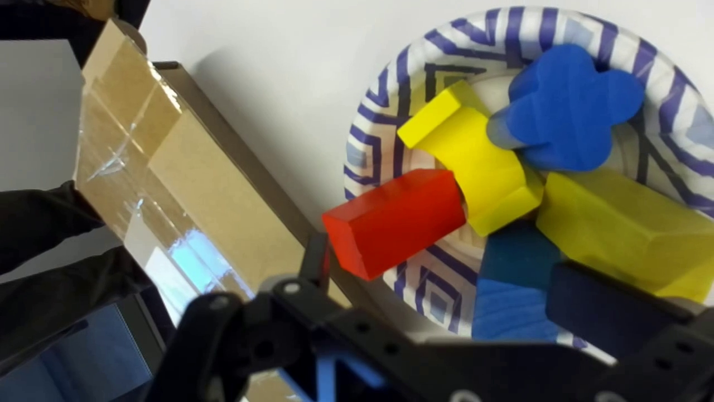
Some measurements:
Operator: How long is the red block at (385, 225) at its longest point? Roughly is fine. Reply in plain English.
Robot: Best guess, 6 cm.
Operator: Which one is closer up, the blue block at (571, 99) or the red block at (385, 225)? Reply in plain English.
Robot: the blue block
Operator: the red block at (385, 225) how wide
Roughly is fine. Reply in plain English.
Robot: About 3 cm across.
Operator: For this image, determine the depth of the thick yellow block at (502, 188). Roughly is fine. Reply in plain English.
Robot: The depth is 16 cm.
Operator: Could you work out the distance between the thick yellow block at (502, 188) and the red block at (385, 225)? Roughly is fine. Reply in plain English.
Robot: That's roughly 5 cm.
